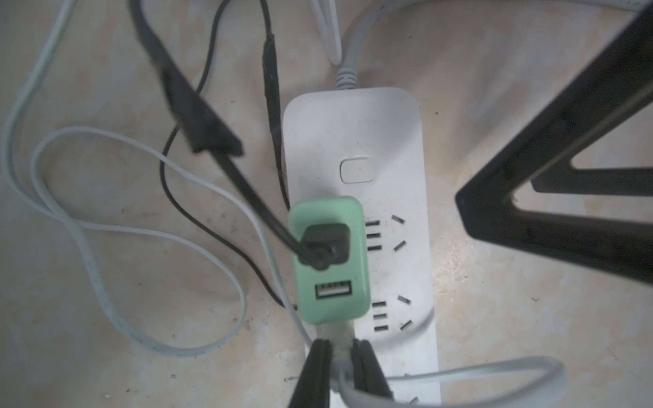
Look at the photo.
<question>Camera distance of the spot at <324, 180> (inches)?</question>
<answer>The spot at <324, 180> sits about 4.4 in away.</answer>
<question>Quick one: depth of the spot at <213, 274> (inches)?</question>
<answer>It's about 5.7 in away.</answer>
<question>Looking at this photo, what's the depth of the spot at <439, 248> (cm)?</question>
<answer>Looks like 14.6 cm.</answer>
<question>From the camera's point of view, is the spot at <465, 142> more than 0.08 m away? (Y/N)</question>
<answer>Y</answer>
